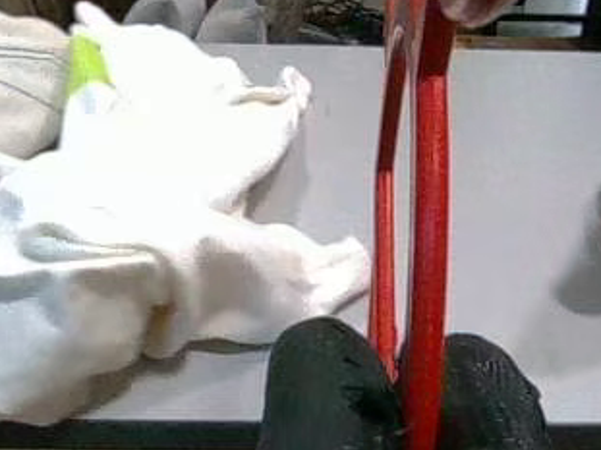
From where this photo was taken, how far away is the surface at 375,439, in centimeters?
In this image, the depth of the surface at 375,439 is roughly 6.6 centimeters.
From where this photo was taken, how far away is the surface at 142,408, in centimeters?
In this image, the depth of the surface at 142,408 is roughly 30.2 centimeters.
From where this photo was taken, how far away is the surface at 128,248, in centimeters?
In this image, the depth of the surface at 128,248 is roughly 27.1 centimeters.
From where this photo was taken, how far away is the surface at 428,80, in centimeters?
In this image, the depth of the surface at 428,80 is roughly 7.7 centimeters.
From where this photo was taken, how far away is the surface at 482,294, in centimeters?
In this image, the depth of the surface at 482,294 is roughly 39.2 centimeters.
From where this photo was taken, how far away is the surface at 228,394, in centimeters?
In this image, the depth of the surface at 228,394 is roughly 31.2 centimeters.
